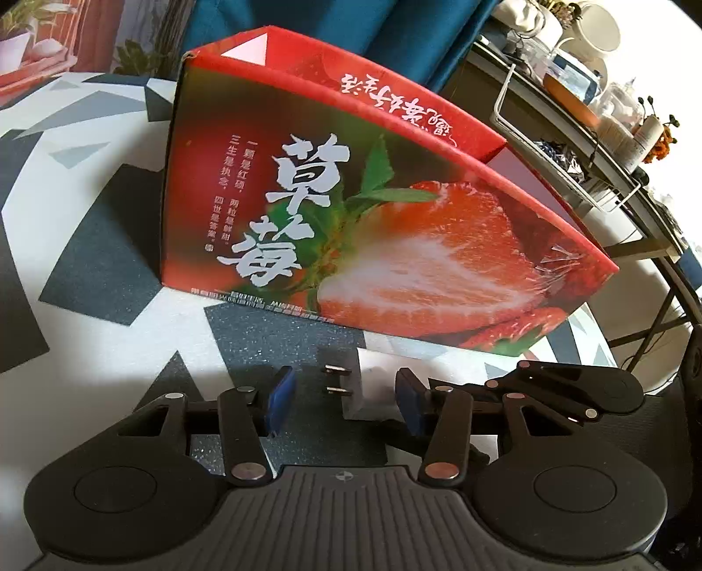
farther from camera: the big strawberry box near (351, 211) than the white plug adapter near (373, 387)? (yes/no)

No

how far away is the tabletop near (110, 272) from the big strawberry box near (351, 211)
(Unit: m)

0.143m

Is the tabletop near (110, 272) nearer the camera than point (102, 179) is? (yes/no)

Yes

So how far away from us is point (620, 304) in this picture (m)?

1.030m

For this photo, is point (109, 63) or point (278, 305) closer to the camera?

Point (278, 305)

